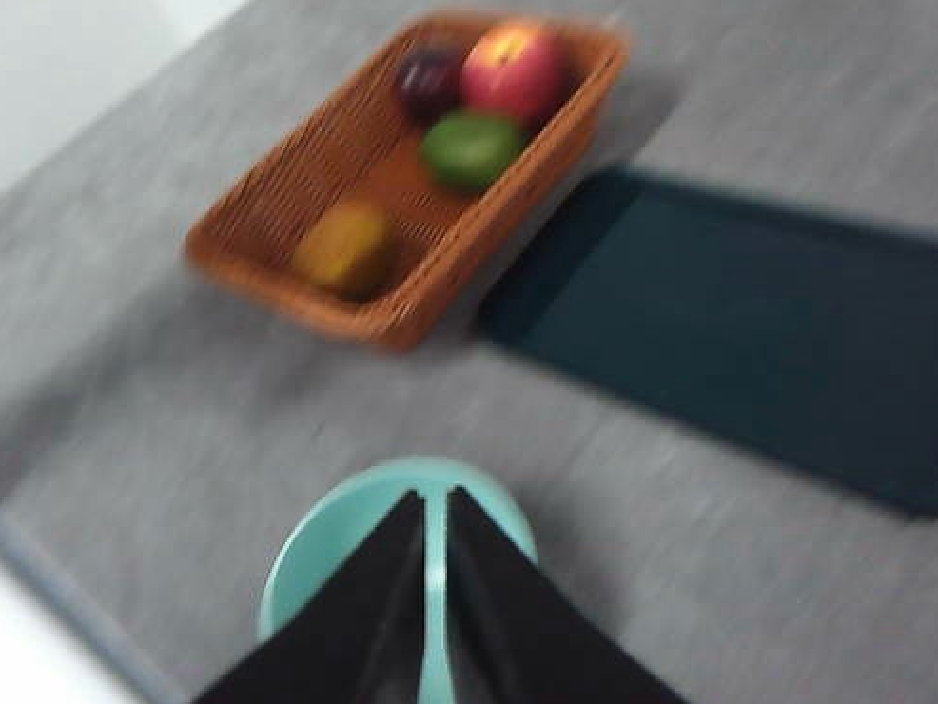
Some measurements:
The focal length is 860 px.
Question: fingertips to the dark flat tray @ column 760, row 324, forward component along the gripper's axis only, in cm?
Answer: approx. 31.5 cm

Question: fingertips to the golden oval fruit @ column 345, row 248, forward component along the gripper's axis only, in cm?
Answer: approx. 39.3 cm

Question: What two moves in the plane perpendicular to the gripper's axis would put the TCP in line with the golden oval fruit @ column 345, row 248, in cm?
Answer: 5.3 cm to the left, 8.0 cm down

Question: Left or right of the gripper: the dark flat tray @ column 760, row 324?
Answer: right

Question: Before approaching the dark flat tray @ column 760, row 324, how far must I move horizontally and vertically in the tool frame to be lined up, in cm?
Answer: 17.2 cm to the right, 9.8 cm down

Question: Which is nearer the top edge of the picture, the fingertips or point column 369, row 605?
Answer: the fingertips

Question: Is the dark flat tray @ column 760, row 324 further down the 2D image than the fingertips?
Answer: no

